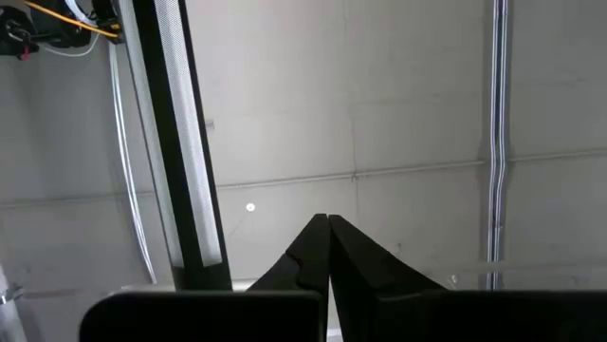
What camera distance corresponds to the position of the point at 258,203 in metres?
0.624

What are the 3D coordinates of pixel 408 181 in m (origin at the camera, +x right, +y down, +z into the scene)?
(0.214, 0.017, 0.611)

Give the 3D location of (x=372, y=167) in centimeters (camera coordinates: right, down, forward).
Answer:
(14.0, -1.1, 60.4)

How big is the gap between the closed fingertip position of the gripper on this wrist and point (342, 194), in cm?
51.4

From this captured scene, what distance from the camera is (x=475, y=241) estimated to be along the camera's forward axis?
0.634m

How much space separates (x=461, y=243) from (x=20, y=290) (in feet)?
3.126

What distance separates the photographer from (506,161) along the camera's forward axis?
59.7 centimetres

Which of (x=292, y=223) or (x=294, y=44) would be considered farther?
(x=292, y=223)

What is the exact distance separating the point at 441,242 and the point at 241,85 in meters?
0.512

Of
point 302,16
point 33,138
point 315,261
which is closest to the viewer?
point 315,261

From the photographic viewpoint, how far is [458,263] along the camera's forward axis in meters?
0.643

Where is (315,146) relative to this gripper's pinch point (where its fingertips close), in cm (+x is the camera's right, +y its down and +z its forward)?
(1.8, -7.0, 48.9)

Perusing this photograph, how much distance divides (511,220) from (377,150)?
0.315 metres

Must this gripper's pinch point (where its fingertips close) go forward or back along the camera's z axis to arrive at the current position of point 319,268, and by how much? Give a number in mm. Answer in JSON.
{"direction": "back", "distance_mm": 43}

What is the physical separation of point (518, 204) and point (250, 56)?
0.602 meters

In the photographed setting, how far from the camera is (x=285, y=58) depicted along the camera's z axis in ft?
1.861

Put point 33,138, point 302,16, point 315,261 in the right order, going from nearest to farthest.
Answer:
point 315,261 < point 302,16 < point 33,138

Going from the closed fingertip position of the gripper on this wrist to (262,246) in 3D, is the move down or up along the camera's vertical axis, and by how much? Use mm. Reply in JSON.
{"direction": "down", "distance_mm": 133}

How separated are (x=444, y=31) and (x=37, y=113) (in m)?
0.788

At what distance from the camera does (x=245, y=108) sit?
586 millimetres

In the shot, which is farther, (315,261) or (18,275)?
(18,275)

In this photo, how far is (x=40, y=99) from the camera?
588 millimetres

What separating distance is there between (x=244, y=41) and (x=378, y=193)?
0.387 meters

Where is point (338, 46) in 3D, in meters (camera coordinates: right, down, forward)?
(0.068, -0.233, 0.562)

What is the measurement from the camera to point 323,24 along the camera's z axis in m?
0.556

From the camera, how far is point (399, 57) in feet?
1.852

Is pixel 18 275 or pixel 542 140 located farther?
pixel 18 275
